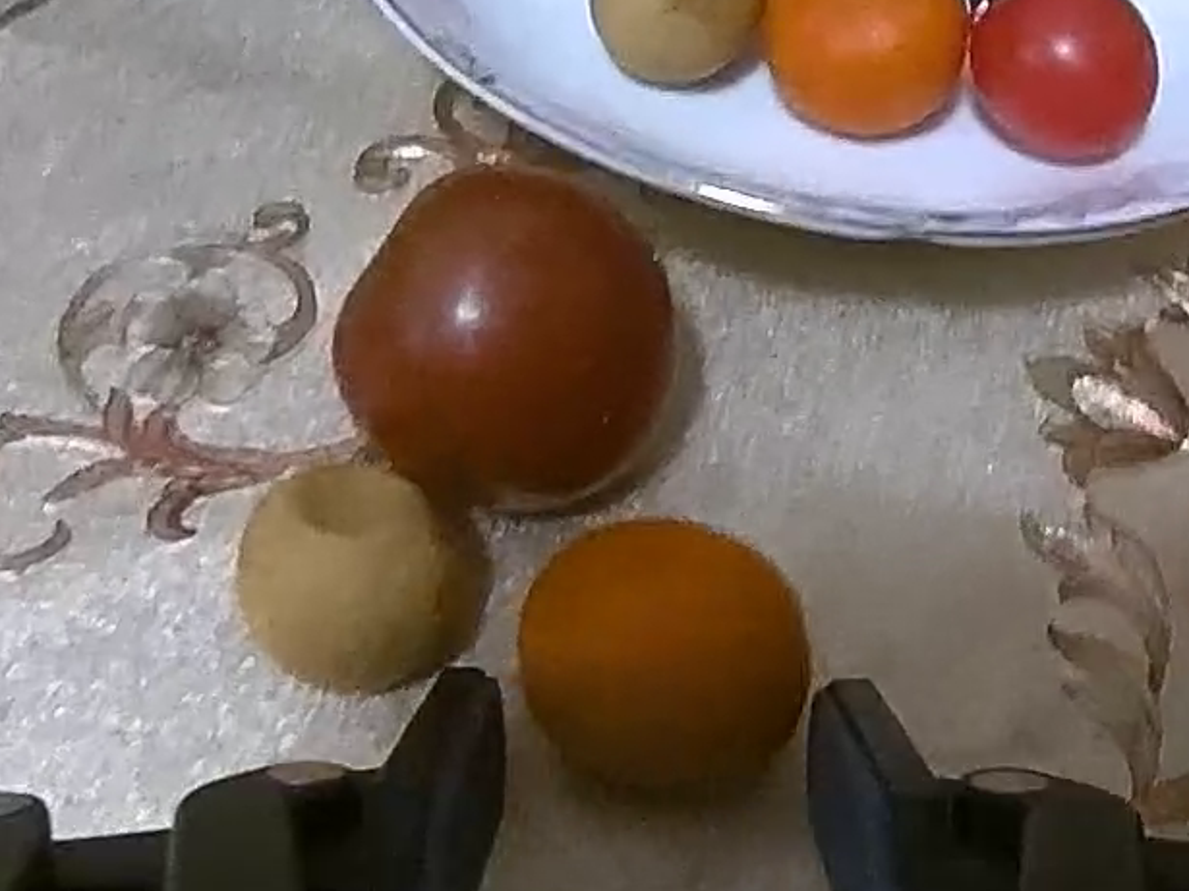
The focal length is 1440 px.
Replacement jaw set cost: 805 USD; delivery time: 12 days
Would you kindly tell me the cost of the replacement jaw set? The replacement jaw set costs 805 USD.
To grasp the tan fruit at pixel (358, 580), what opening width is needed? 29 mm
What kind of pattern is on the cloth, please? Brownish flowers, leaves and scrolls
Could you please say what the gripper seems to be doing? Picking up an orange round object
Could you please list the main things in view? Round fruit-like objects, a plate, patterned cloth, gripper jaws
